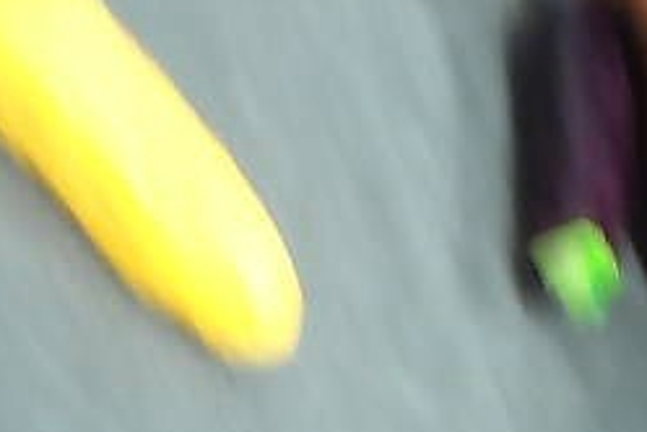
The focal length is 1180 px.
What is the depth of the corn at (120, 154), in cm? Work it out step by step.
True size ≈ 4.7 cm
Edges: (61, 204), (187, 100)
Size in the image = √((187 − 61)² + (204 − 100)²) = 163 px
Distance from the camera = focal length × true size ÷ size in the image = 1180 × 4.7 ÷ 163 = 34.0 cm
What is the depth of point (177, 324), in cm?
33.6
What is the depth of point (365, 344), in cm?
36.3
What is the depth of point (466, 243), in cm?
41.0
